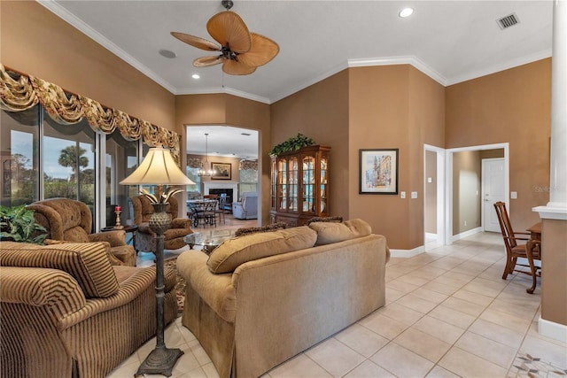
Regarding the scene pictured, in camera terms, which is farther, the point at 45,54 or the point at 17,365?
the point at 45,54

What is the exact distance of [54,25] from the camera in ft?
9.51

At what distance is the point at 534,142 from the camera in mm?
4164

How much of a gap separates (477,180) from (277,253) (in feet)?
23.6

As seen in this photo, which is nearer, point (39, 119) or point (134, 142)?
point (39, 119)

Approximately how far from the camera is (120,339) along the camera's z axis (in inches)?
68.6

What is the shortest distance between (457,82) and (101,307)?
6.49 metres

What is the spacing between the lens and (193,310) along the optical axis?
2059mm

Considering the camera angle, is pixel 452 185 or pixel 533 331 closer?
pixel 533 331

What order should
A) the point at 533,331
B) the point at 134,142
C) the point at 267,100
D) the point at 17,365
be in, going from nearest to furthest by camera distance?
the point at 17,365 → the point at 533,331 → the point at 134,142 → the point at 267,100

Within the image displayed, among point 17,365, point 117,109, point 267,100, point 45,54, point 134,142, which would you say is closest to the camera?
point 17,365

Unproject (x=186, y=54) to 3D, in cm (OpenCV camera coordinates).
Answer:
(-159, -221, 402)

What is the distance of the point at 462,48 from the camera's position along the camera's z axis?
3910 millimetres

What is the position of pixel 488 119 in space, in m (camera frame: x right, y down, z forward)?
(3.88, -1.32, 4.63)

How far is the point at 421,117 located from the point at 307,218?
9.17 feet

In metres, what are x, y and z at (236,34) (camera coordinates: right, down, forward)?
(-0.46, -1.53, 2.43)

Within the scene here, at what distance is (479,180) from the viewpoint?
664 cm

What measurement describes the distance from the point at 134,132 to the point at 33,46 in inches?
61.5

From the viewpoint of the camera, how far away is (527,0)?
2.89m

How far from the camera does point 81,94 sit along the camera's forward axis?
3.22m

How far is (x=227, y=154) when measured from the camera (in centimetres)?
1243

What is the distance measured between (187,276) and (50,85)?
2.61 metres

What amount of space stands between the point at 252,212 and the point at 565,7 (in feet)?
27.7
